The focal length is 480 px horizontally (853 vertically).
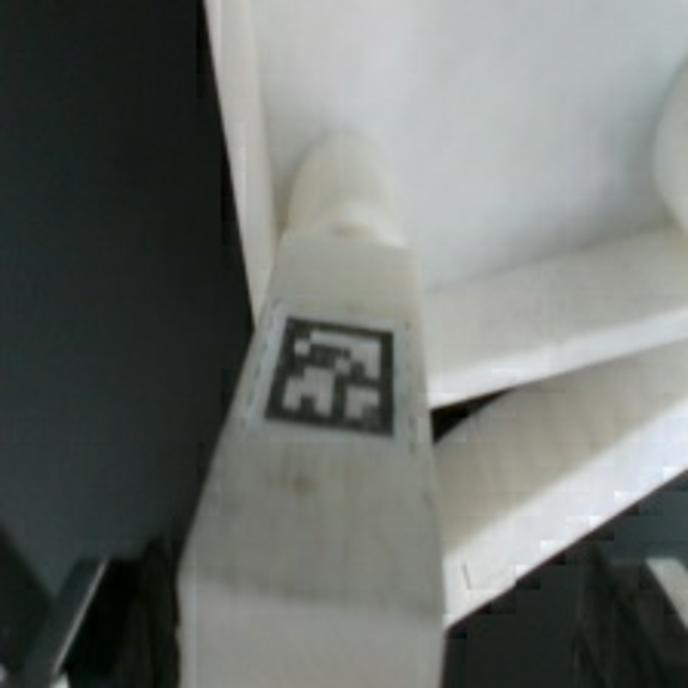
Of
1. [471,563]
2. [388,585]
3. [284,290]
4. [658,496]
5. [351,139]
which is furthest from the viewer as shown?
[658,496]

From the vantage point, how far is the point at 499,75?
13.7cm

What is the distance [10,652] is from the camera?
0.203 metres

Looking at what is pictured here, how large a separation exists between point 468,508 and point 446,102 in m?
0.080

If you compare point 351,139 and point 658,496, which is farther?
point 658,496

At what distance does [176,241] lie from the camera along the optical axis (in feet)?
0.487

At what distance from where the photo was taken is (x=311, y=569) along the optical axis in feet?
0.198

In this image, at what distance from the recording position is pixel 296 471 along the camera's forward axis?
68 mm

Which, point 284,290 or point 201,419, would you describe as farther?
point 201,419

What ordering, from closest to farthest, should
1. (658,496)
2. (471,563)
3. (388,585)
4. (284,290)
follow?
(388,585) → (284,290) → (471,563) → (658,496)

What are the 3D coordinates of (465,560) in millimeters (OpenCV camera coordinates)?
(41, 44, 170)

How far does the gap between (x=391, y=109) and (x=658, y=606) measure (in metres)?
0.094

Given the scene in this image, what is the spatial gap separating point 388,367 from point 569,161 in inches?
3.75

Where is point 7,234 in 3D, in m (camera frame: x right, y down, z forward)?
(-0.100, -0.017, 0.142)

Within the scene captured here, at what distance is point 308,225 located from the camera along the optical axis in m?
0.120

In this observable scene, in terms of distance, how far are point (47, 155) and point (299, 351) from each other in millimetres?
96

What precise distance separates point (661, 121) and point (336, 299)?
11.6cm

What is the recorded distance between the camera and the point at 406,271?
0.103 meters

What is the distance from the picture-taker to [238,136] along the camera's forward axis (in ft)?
0.354

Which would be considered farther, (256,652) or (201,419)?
(201,419)

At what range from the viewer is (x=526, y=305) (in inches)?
5.90

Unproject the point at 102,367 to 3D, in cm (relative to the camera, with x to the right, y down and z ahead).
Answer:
(-8.1, 0.5, 16.1)

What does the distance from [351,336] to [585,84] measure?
0.315 ft
